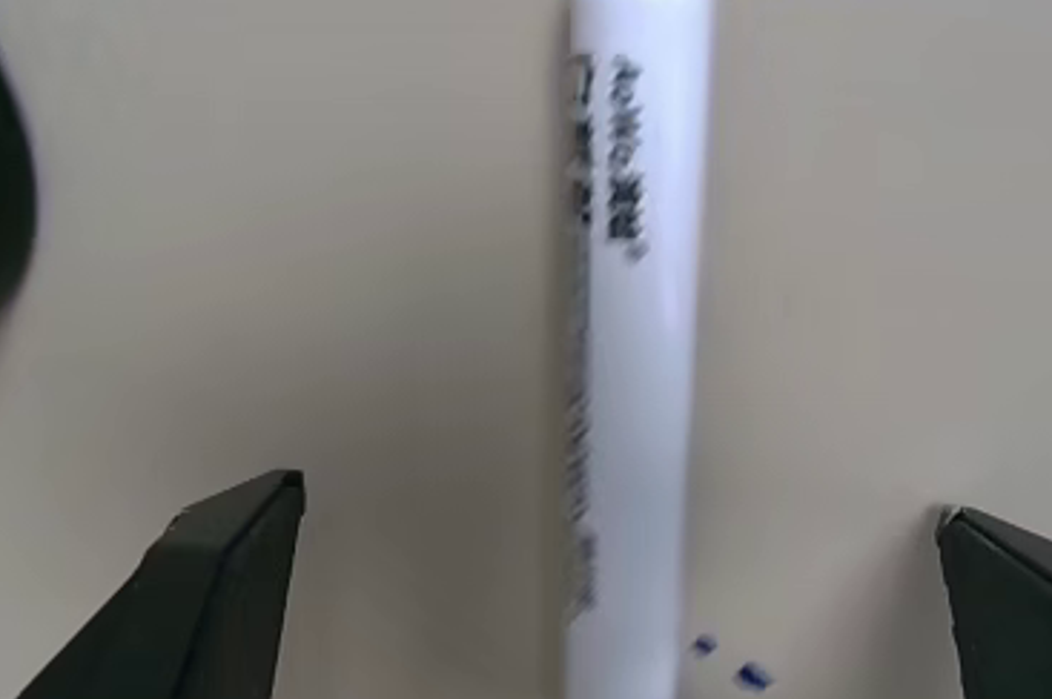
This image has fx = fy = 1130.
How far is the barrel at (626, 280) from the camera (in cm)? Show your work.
Real span ≈ 1.4 cm
Edge pixels: (566, 278), (698, 284)
Span in the image = √((698 − 566)² + (284 − 278)²) = 132 px
Distance from the camera = focal length × real span / span in the image = 1130 × 1.4 / 132 = 12.0 cm
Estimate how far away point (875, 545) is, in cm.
13.5
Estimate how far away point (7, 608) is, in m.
0.195
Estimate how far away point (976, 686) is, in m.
0.114
